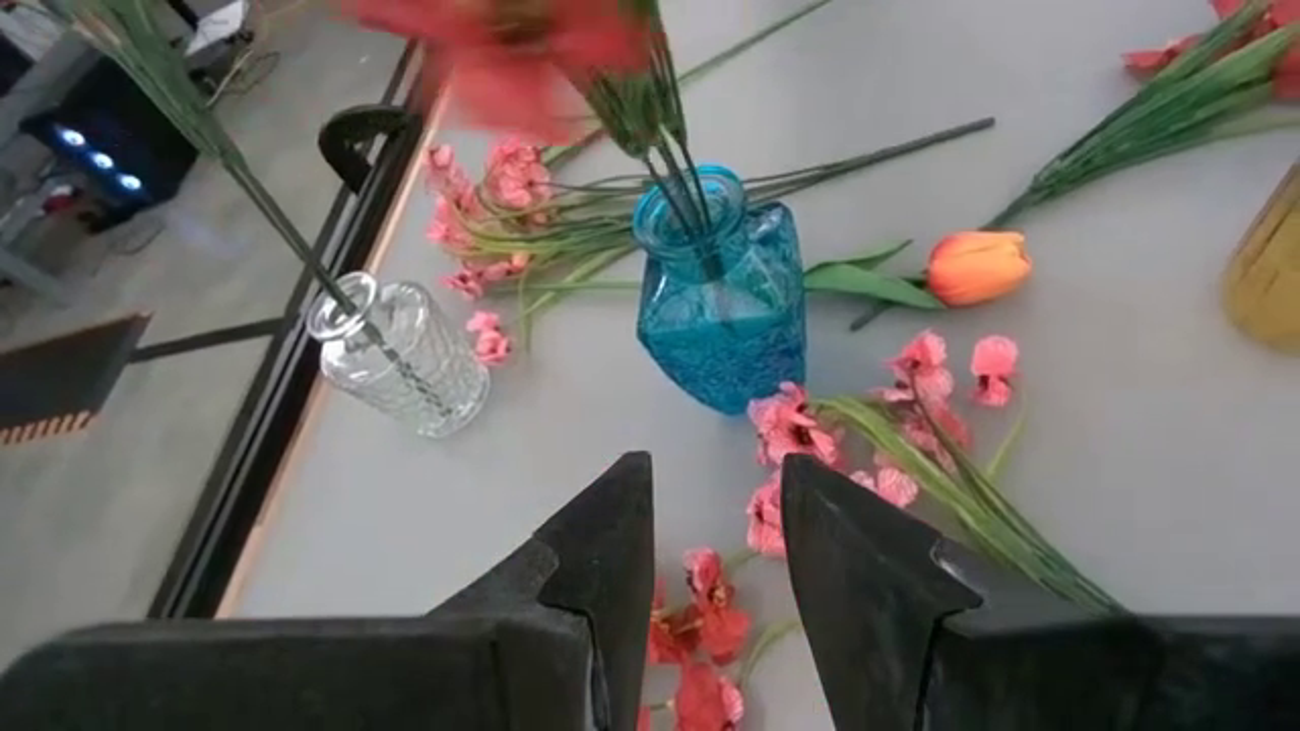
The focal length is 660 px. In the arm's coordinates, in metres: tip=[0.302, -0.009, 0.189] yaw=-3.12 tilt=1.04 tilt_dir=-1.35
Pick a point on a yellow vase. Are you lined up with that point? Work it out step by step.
Yellow vase: at (1262, 277)
Where the gripper would land if lowered straight down: (845, 711)
Gap right in the picture ≈ 0.197 m
Gap up in the picture ≈ 0.141 m
Picture right, in the arm's axes = (cos(yaw), sin(yaw)) = (cos(-3.12), sin(-3.12)) = (-1.000, -0.022)
Picture up, in the arm's axes = (-sin(yaw), cos(yaw)) = (0.022, -1.000)
Move = gap right · picture right + gap up · picture up = 0.197 · (-1.000, -0.022) + 0.141 · (0.022, -1.000) = (-0.194, -0.145) m
Goal = tip + move = (0.302, -0.009) + (-0.194, -0.145) = (0.108, -0.154) m
Length of the move = √((-0.194)² + (-0.145)²) = 0.242 m
Lined up (within 0.02 m)? 0.242 ≥ 0.02, so no
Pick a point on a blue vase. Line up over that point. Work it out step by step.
Blue vase: at (720, 321)
Where the gripper would land if lowered straight down: (845, 711)
Gap right in the picture ≈ -0.017 m
Gap up in the picture ≈ 0.127 m
Picture right, in the arm's axes = (cos(yaw), sin(yaw)) = (cos(-3.12), sin(-3.12)) = (-1.000, -0.022)
Picture up, in the arm's axes = (-sin(yaw), cos(yaw)) = (0.022, -1.000)
Move = gap right · picture right + gap up · picture up = -0.017 · (-1.000, -0.022) + 0.127 · (0.022, -1.000) = (0.020, -0.127) m
Goal = tip + move = (0.302, -0.009) + (0.020, -0.127) = (0.322, -0.136) m
Length of the move = √(0.020² + (-0.127)²) = 0.129 m
Already lined up (within 0.02 m)? 0.129 ≥ 0.02, so no
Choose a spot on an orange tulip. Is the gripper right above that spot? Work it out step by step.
Orange tulip: at (982, 264)
Where the gripper would land if lowered straight down: (845, 711)
Gap right in the picture ≈ 0.100 m
Gap up in the picture ≈ 0.178 m
Picture right, in the arm's axes = (cos(yaw), sin(yaw)) = (cos(-3.12), sin(-3.12)) = (-1.000, -0.022)
Picture up, in the arm's axes = (-sin(yaw), cos(yaw)) = (0.022, -1.000)
Move = gap right · picture right + gap up · picture up = 0.100 · (-1.000, -0.022) + 0.178 · (0.022, -1.000) = (-0.096, -0.180) m
Goal = tip + move = (0.302, -0.009) + (-0.096, -0.180) = (0.206, -0.189) m
Length of the move = √((-0.096)² + (-0.180)²) = 0.204 m
Lined up (within 0.02 m)? 0.204 ≥ 0.02, so no
